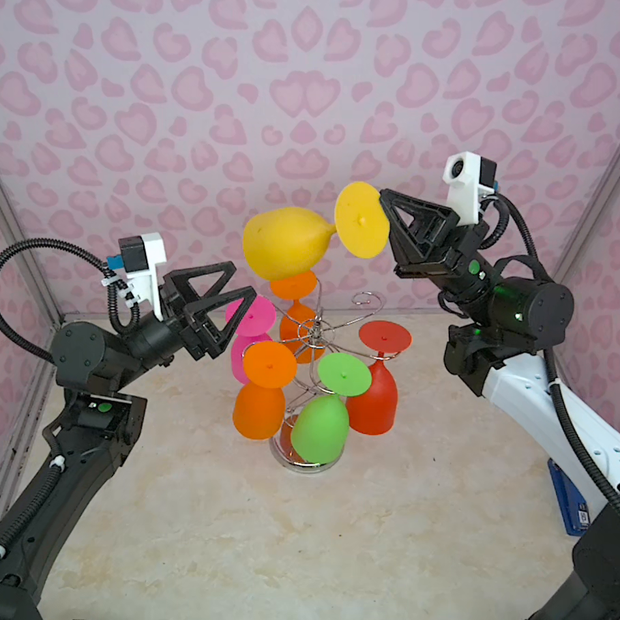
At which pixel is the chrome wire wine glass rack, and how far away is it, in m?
(312, 337), 0.760 m
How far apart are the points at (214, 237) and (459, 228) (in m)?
0.658
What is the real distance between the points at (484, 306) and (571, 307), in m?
0.084
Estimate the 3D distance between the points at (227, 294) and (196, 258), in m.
0.612
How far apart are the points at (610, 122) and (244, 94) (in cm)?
65.8
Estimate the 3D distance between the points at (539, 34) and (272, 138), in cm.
46.2
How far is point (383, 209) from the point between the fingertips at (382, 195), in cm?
1.4
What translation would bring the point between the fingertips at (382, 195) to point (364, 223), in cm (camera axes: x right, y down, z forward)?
-2.0, 3.1, -0.9
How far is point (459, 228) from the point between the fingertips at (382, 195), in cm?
9.1
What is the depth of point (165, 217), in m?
1.065
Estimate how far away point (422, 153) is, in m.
0.967
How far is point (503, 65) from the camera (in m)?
0.854
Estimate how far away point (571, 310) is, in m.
0.515
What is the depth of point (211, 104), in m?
0.897
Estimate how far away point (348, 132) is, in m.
0.939
